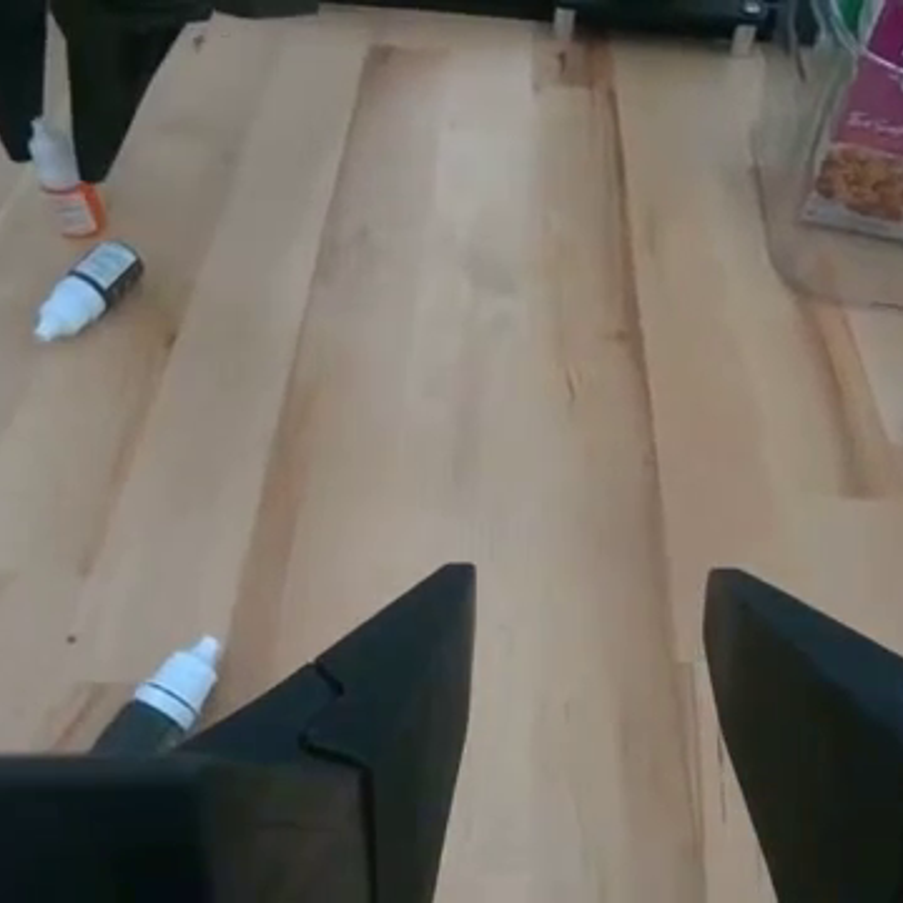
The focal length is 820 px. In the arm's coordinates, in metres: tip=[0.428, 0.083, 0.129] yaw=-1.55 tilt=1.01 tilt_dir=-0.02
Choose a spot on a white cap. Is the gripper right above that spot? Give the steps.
White cap: at (176, 688)
Going straight down, the gripper lands at: (529, 838)
Error right in the image ≈ -0.098 m
Error up in the image ≈ 0.032 m
Image right, in the arm's axes = (cos(yaw), sin(yaw)) = (cos(-1.55), sin(-1.55)) = (0.021, -1.000)
Image up, in the arm's axes = (-sin(yaw), cos(yaw)) = (1.000, 0.021)
Move = error right * image right + error up * image up = -0.098 * (0.021, -1.000) + 0.032 * (1.000, 0.021) = (0.030, 0.099) m
Goal = tip + move = (0.428, 0.083) + (0.030, 0.099) = (0.458, 0.182) m
Length of the move = sqrt(0.030^2 + 0.099^2) = 0.103 m
Lined up (within 0.02 m)? 0.103 >= 0.02, so no
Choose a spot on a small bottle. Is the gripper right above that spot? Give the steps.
Small bottle: at (111, 267)
Going straight down, the gripper lands at: (529, 838)
Error right in the image ≈ -0.164 m
Error up in the image ≈ 0.194 m
Image right, in the arm's axes = (cos(yaw), sin(yaw)) = (cos(-1.55), sin(-1.55)) = (0.021, -1.000)
Image up, in the arm's axes = (-sin(yaw), cos(yaw)) = (1.000, 0.021)
Move = error right * image right + error up * image up = -0.164 * (0.021, -1.000) + 0.194 * (1.000, 0.021) = (0.191, 0.168) m
Goal = tip + move = (0.428, 0.083) + (0.191, 0.168) = (0.619, 0.251) m
Length of the move = sqrt(0.191^2 + 0.168^2) = 0.254 m
Lined up (within 0.02 m)? 0.254 >= 0.02, so no
